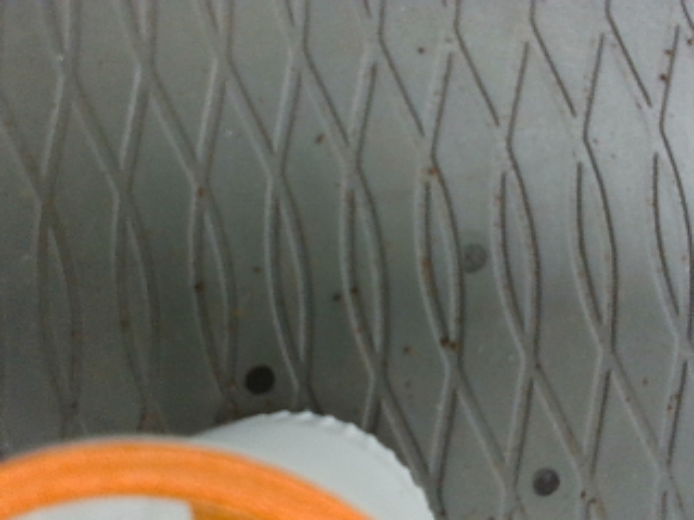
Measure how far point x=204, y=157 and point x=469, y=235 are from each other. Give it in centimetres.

3.6 cm

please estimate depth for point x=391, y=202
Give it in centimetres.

8.7 cm

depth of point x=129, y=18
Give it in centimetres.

8.7 cm

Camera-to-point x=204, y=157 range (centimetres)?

8.6 cm

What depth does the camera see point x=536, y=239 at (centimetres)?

8.7 cm

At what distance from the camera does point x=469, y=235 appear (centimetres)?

8.7 cm

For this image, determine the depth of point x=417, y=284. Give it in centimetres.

8.6 cm

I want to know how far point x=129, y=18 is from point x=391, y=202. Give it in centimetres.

4.1 cm

